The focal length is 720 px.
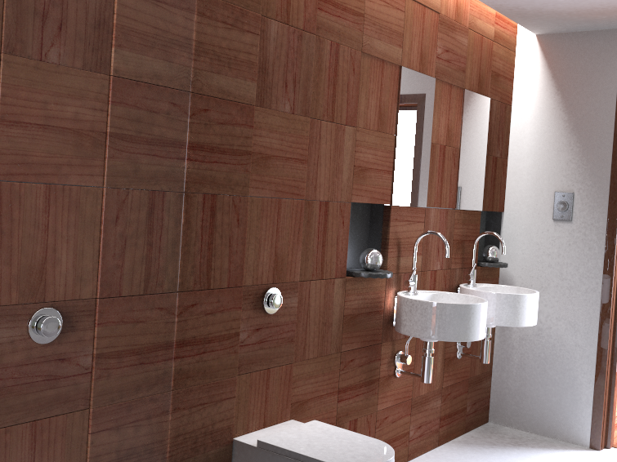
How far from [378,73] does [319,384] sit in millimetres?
848

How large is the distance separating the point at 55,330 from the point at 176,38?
934 millimetres

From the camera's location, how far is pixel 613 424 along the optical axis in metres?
1.49

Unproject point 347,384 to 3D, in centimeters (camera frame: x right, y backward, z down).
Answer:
(10, -192, 40)

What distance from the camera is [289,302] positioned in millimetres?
2045

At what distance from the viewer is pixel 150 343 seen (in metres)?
2.27

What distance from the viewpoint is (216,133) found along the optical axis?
87.9 inches

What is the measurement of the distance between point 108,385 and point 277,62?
3.48 feet

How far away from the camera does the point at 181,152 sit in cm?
230

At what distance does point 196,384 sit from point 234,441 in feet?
0.72

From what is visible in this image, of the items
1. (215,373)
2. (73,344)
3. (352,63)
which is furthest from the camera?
(215,373)

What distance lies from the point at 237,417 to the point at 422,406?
0.64 metres

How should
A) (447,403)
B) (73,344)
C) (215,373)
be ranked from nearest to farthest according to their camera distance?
(447,403) → (73,344) → (215,373)

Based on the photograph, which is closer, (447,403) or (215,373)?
(447,403)

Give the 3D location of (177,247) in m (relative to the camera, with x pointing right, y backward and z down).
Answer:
(-0.41, -2.32, 0.05)

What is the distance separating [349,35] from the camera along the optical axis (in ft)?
6.30

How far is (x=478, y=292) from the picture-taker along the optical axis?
1682 millimetres

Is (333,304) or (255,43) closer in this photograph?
(333,304)

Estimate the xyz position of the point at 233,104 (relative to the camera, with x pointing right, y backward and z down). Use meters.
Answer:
(-0.23, -2.19, -0.38)

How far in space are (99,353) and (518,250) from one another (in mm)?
1226

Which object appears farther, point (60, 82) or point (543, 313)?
point (60, 82)

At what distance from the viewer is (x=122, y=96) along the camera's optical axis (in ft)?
6.92

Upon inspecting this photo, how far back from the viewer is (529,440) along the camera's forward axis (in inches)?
63.1
